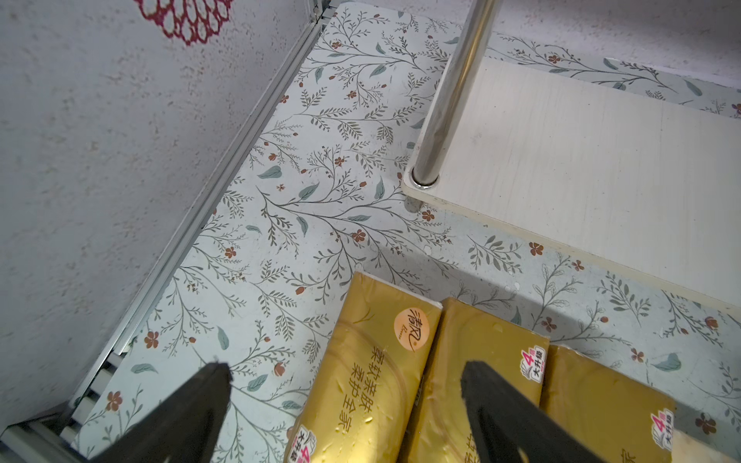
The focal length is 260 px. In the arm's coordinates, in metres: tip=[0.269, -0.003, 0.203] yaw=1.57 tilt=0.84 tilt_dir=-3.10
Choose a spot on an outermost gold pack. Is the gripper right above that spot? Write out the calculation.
Outermost gold pack: pixel (351, 423)
Where the gripper would land: (360, 355)
Offset right in the image ≈ -0.007 m
Offset up in the image ≈ -0.043 m
Image right, in the arm's axes = (cos(yaw), sin(yaw)) = (cos(1.57), sin(1.57)) = (0.001, 1.000)
Image up, in the arm's axes = (-sin(yaw), cos(yaw)) = (-1.000, 0.001)
Move = offset right × image right + offset up × image up = -0.007 × (0.001, 1.000) + (-0.043) × (-1.000, 0.001) = (0.043, -0.007) m
New position = tip + move = (0.269, -0.003) + (0.043, -0.007) = (0.312, -0.010) m
Length of the move = √(0.043² + (-0.007)²) = 0.044 m
Lined up (within 0.02 m)? 0.044 ≥ 0.02, so no
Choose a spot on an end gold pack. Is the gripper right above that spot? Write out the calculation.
End gold pack: pixel (616, 415)
Where the gripper would land: (360, 355)
Offset right in the image ≈ 0.183 m
Offset up in the image ≈ -0.038 m
Image right, in the arm's axes = (cos(yaw), sin(yaw)) = (cos(1.57), sin(1.57)) = (0.001, 1.000)
Image up, in the arm's axes = (-sin(yaw), cos(yaw)) = (-1.000, 0.001)
Move = offset right × image right + offset up × image up = 0.183 × (0.001, 1.000) + (-0.038) × (-1.000, 0.001) = (0.038, 0.183) m
New position = tip + move = (0.269, -0.003) + (0.038, 0.183) = (0.307, 0.180) m
Length of the move = √(0.038² + 0.183²) = 0.187 m
Lined up (within 0.02 m)? 0.187 ≥ 0.02, so no
